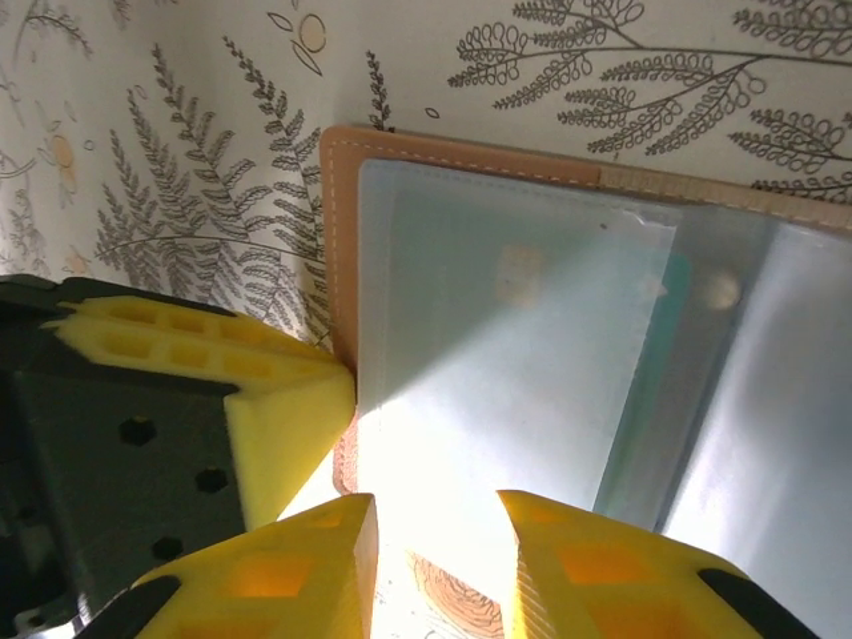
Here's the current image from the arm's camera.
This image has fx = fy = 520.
1. Along the image's horizontal axis, which side of the jaws does the card near [678, 285] fall on? Answer in JSON.
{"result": "right"}
2. The wallet near [533, 306] needs to end up where the card near [678, 285] is; how far left/right, up/down and forward/back should it go by the camera's axes? (in mm) Count right and up and forward as positive. Answer in JSON.
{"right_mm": 21, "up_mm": 3, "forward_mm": -14}
